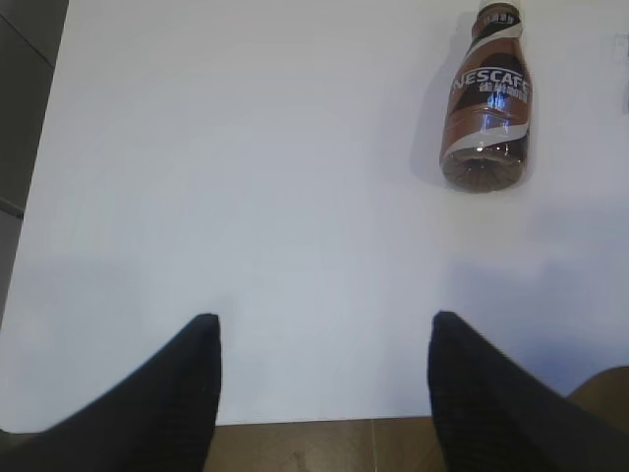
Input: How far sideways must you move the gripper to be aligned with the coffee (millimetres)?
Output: 113 mm right
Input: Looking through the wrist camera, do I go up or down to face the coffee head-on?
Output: up
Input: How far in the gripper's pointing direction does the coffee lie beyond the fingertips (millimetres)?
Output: about 238 mm
